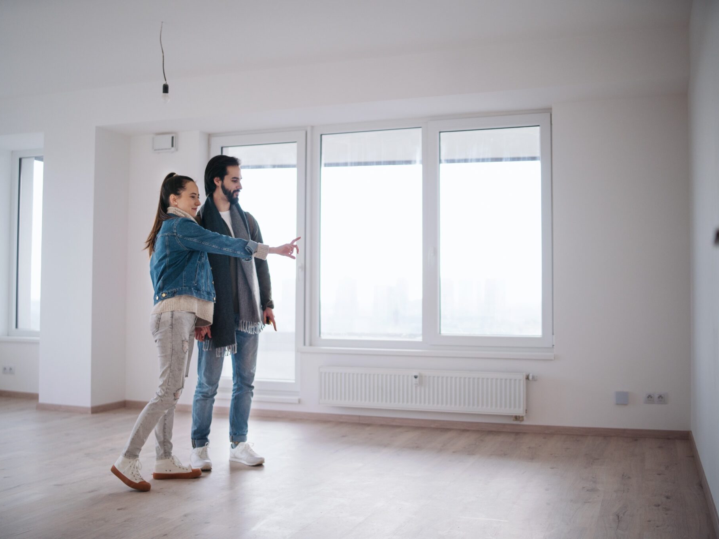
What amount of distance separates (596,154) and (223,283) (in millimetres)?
2646

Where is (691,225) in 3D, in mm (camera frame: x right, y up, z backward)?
(2070, 275, -4124)

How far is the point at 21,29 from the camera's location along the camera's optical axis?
4.09 meters

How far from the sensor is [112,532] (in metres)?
2.49

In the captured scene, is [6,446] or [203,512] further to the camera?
[6,446]

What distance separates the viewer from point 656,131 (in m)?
4.32

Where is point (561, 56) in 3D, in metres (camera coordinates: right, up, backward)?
(1.29, 1.36, -4.22)

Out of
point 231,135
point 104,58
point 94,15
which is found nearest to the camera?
point 94,15

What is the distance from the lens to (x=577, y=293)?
442 cm

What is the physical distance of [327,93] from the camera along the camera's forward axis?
472 centimetres

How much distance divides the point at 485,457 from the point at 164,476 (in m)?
1.77

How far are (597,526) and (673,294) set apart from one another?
2.17 m

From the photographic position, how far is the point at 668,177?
4.28m

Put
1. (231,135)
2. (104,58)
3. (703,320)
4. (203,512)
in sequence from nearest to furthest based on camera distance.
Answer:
(203,512) → (703,320) → (104,58) → (231,135)

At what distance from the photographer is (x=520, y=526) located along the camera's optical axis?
2580mm

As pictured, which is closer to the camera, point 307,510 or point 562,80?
point 307,510

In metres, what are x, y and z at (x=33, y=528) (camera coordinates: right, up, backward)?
(-1.27, -1.01, -2.53)

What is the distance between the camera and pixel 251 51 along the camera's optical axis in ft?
14.7

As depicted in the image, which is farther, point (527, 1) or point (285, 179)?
point (285, 179)

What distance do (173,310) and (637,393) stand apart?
119 inches

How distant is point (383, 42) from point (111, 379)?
347cm

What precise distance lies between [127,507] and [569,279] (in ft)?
10.1

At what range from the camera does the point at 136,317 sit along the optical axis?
5.55 meters
